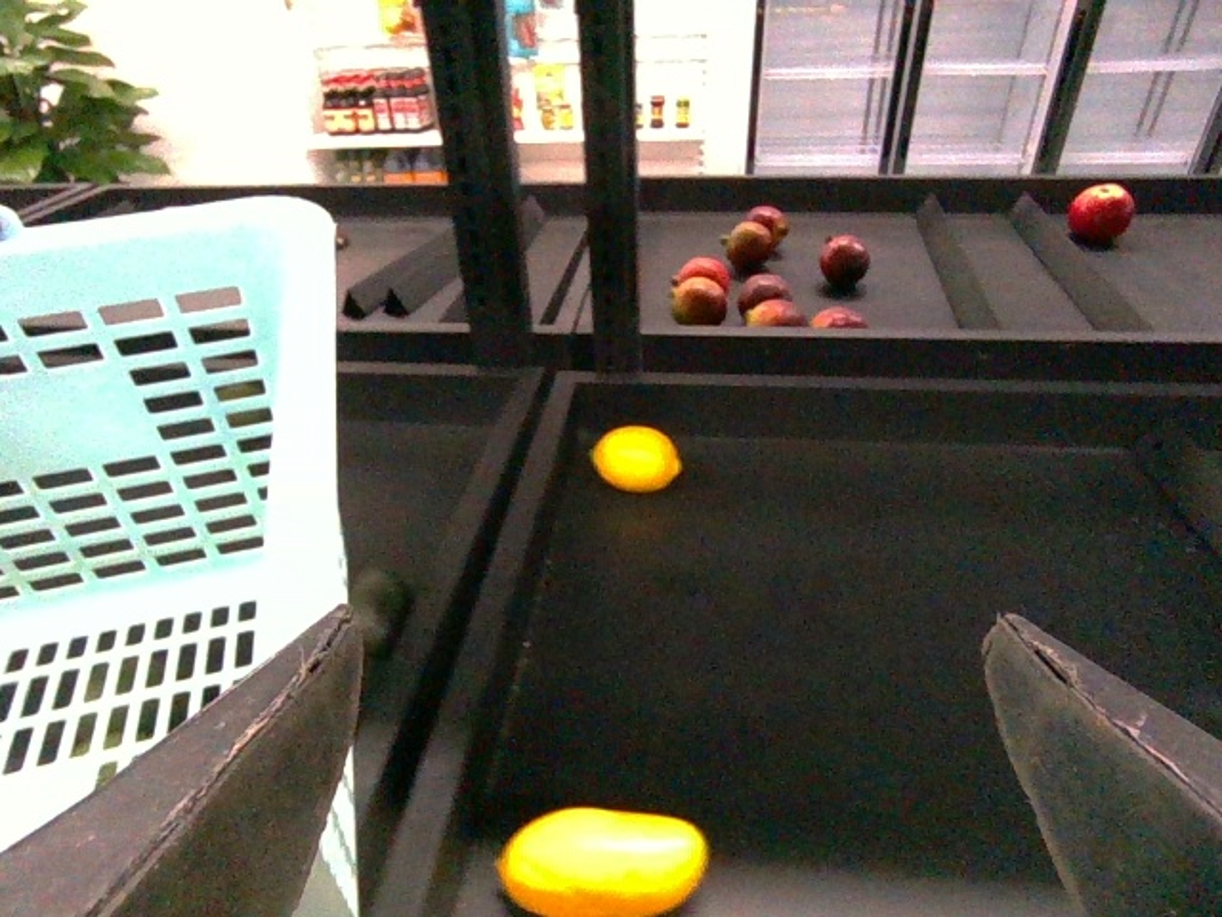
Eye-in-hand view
Q: Suppose a lens blur is added that grows stronger with distance from the camera. Which of the small yellow fruit at (579, 860) or the lemon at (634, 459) would be less blurred?
A: the small yellow fruit
Q: When handing tools across in bottom-to-top image order, which of the lemon or the small yellow fruit at (579, 860) passes over last?
A: the lemon
